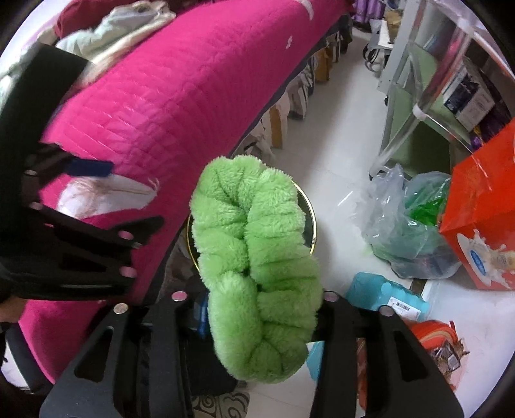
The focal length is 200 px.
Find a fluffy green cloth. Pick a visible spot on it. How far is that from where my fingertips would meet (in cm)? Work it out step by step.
Where the fingertips would meet: pixel (255, 265), depth ≈ 12.9 cm
Fluffy green cloth: pixel (257, 256), depth ≈ 7.5 cm
Ahead = object depth − fingertip depth = 7.5 − 12.9 = -5.4 cm
Right of the fingertips ≈ 0.1 cm
Down from the fingertips ≈ -1.9 cm
Total distance = √(ahead² + right² + down²) = √((-5.4)² + 0.1² + (-1.9)²) = 5.7 cm
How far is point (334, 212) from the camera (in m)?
0.58
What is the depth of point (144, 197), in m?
0.21
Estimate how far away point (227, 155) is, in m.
0.39
